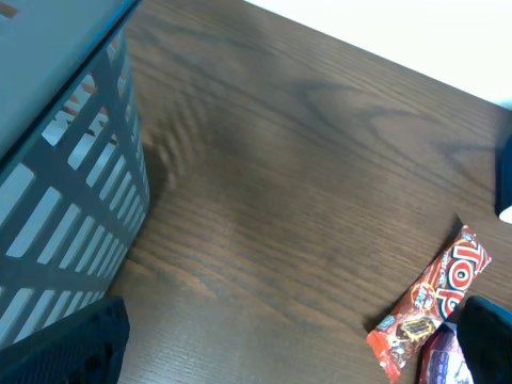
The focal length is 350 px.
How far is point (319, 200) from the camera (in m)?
0.376
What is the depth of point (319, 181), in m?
0.382
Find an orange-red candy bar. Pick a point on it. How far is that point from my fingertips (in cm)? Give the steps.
Where the fingertips would meet: at (288, 315), depth ≈ 9.5 cm
Orange-red candy bar: at (433, 297), depth ≈ 34.7 cm
Ahead = object depth - fingertip depth = 34.7 - 9.5 = 25.2 cm
Right of the fingertips ≈ 14.3 cm
Down from the fingertips ≈ 7.1 cm
Distance = √(ahead² + right² + down²) = √(25.2² + 14.3² + 7.1²) = 29.8 cm
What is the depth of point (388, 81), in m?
0.445
